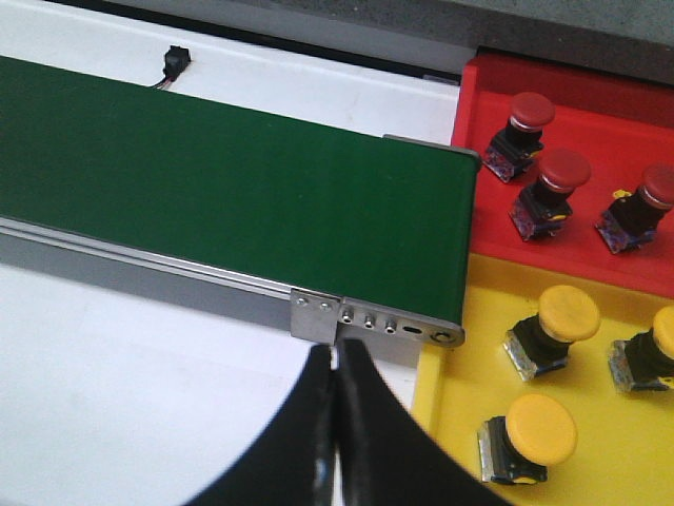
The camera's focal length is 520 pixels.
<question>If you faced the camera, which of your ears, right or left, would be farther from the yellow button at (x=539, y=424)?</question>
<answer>right</answer>
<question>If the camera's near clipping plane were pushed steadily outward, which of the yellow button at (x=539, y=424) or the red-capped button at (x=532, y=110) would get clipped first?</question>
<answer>the yellow button</answer>
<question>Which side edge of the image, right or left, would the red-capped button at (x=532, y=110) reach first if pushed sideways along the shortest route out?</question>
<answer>right</answer>
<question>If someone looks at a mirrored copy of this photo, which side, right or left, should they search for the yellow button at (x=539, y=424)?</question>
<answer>left</answer>
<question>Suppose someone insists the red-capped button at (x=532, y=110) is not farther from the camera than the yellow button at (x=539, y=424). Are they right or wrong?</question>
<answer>wrong</answer>
